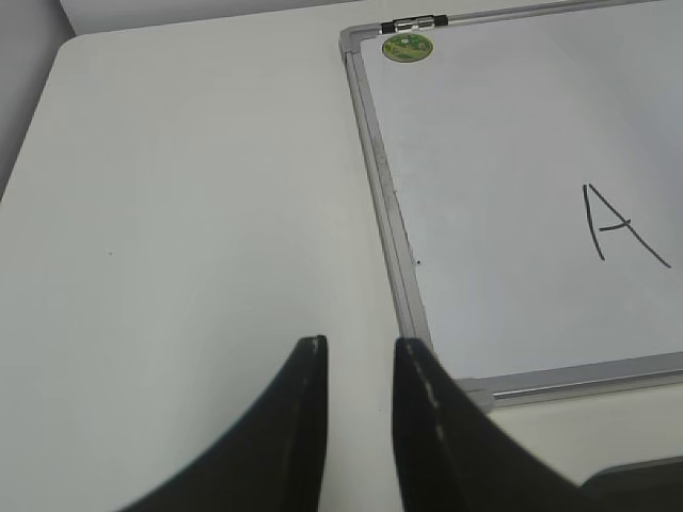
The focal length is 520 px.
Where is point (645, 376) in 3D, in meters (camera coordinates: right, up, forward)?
(0.196, -0.089, 0.342)

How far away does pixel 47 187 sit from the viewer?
19.56 inches

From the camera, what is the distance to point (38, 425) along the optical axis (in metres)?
0.355

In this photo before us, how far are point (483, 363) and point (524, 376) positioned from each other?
26 millimetres

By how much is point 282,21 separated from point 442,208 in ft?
1.151

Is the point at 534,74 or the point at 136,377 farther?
the point at 534,74

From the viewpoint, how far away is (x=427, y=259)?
410 mm

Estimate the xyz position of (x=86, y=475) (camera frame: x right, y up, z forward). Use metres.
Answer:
(-0.160, -0.149, 0.333)

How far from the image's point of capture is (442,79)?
0.546 metres

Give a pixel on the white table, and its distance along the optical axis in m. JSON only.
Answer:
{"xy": [183, 213], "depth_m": 0.463}

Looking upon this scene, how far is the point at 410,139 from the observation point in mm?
495

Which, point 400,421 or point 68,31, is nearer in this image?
point 400,421

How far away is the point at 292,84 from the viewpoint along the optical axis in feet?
1.855

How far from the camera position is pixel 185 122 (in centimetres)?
54.1

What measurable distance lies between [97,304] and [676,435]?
40.9cm

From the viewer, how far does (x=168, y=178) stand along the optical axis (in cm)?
49.1

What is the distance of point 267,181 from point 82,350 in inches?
7.99

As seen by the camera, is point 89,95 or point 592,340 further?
point 89,95
